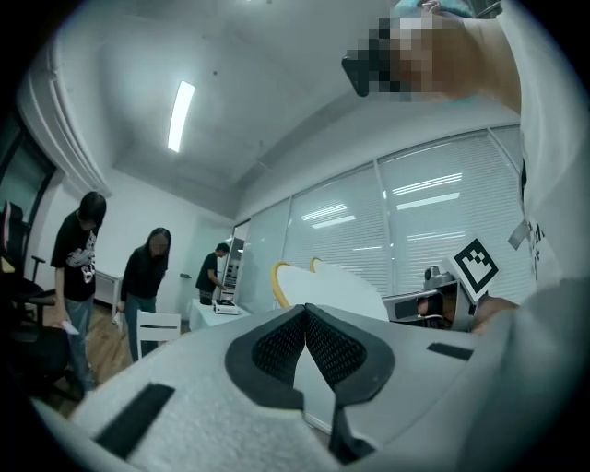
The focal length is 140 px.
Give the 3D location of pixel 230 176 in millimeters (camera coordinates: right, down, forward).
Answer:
(-1701, -1499, 3070)

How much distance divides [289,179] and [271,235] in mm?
889

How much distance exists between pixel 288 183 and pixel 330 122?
3.869 ft

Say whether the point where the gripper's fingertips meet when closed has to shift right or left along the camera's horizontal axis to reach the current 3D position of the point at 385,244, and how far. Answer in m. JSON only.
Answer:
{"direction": "right", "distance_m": 0.575}

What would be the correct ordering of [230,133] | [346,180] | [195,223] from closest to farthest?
[346,180] → [230,133] → [195,223]

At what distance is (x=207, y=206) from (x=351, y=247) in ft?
10.33

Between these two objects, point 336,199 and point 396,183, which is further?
point 336,199

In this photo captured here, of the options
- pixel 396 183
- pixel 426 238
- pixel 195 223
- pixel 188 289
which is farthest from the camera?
pixel 195 223

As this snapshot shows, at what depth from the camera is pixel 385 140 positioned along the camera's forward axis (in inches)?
41.04

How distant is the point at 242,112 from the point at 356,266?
2540 millimetres

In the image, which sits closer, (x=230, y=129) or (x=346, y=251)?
(x=346, y=251)

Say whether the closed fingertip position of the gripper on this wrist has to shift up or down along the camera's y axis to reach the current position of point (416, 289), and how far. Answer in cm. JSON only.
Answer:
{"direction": "down", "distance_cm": 25.3}

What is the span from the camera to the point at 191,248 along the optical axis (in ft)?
7.91

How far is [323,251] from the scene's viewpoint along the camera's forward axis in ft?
3.92

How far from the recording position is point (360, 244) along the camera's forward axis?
979mm

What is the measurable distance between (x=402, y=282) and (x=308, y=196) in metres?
1.25

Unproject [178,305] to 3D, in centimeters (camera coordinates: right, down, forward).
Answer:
(-232.2, 132.0, 202.4)

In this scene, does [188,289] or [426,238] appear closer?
[426,238]

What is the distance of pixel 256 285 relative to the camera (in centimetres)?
173.4

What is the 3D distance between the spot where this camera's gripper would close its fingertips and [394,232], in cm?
96.7

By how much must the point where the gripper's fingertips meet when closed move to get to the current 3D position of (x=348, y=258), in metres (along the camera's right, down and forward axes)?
(0.363, 0.109, 0.906)

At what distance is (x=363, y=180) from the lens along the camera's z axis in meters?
1.13

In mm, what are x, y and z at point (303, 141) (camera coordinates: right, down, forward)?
(80, -1639, 2106)

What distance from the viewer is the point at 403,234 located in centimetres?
79.0

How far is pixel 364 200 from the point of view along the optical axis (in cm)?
106.6

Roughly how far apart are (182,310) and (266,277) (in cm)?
213.6

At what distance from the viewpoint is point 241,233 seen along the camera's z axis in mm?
3032
